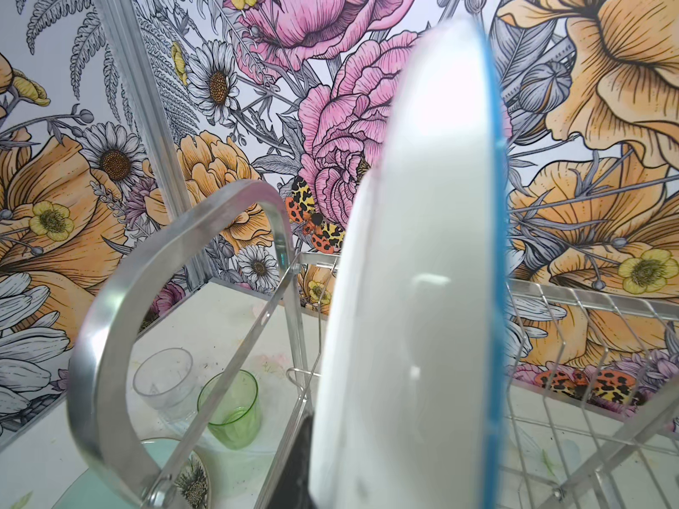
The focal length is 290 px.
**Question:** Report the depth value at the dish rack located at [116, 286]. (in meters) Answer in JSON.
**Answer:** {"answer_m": 0.105}

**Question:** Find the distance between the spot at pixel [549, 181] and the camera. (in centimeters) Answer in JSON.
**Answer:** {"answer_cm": 38.7}

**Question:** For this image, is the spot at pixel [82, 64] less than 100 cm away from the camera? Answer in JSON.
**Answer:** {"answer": true}

